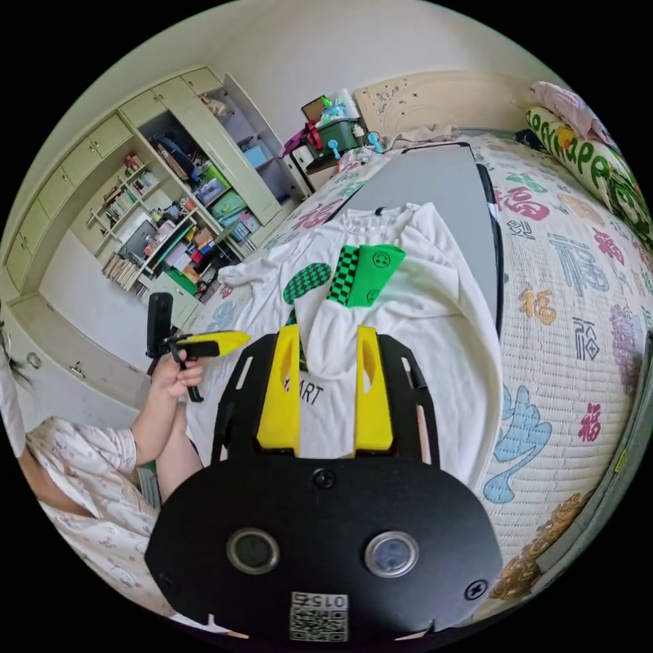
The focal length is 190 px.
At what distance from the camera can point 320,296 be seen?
0.79 metres

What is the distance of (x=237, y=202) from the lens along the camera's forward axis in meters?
4.46

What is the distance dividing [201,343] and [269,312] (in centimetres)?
39.9

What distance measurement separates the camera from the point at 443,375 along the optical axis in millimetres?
440

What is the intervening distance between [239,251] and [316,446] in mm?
5795

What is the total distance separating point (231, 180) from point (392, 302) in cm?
611.0

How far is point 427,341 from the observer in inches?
19.76

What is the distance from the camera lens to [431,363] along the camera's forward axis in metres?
0.47

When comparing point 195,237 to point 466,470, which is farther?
point 195,237

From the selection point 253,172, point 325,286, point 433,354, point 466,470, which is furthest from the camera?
point 253,172

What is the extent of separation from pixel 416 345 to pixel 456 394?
0.17 metres

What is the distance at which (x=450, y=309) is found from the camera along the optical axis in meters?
0.51

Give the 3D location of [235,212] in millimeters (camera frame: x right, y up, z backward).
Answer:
(-2660, 3634, -4595)

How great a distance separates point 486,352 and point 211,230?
6291 millimetres

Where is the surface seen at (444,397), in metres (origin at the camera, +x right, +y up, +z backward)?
(0.292, -0.149, -0.413)

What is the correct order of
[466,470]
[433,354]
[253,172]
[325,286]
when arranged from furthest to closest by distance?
[253,172] → [325,286] → [433,354] → [466,470]

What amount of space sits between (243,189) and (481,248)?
6.19 metres

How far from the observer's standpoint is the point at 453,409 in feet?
1.28

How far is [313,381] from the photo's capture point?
23.98 inches

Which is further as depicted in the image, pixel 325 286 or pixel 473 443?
pixel 325 286

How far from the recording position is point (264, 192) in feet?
15.64

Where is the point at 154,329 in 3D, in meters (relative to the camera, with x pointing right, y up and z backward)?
(-0.641, 0.028, -0.549)
